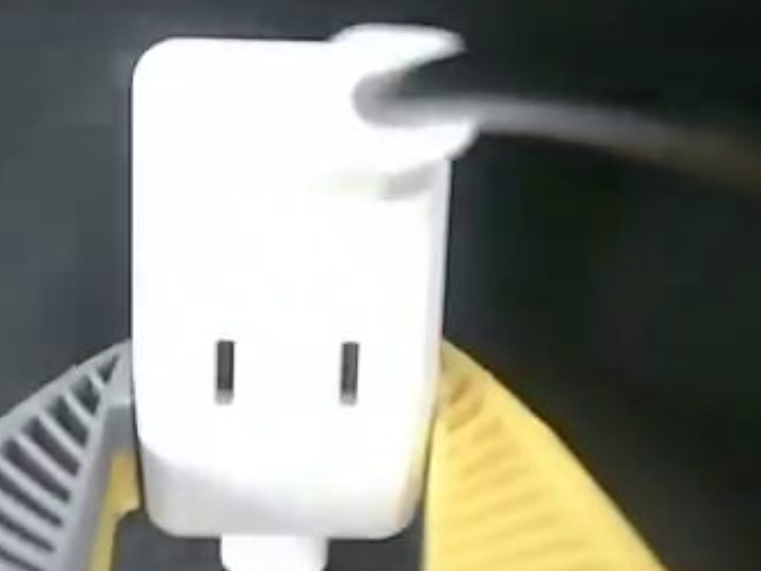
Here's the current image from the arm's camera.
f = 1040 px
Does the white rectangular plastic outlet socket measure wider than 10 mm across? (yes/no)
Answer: Yes
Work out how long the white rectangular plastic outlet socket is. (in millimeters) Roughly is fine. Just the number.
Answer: 54
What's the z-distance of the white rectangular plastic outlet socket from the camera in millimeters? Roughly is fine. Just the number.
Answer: 107
